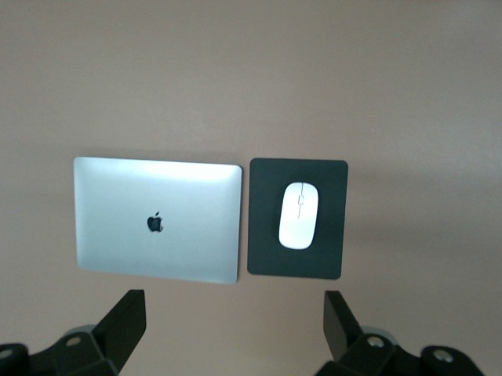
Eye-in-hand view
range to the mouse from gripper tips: 35.2 cm
